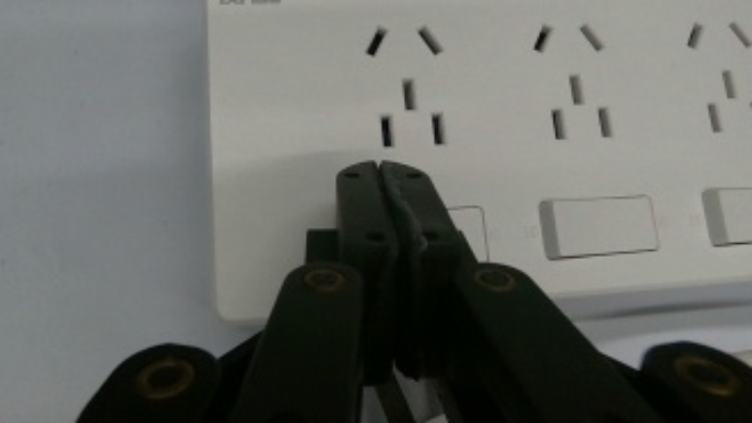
How wide is the switch at <595, 227>, so I know how far to open the claw? (Unit: inches) Leave out the unit.
0.5
How far is it from the switch at <595, 227> over to the power strip at <602, 104>? (Unit: inches) Leave out the unit.
1.3
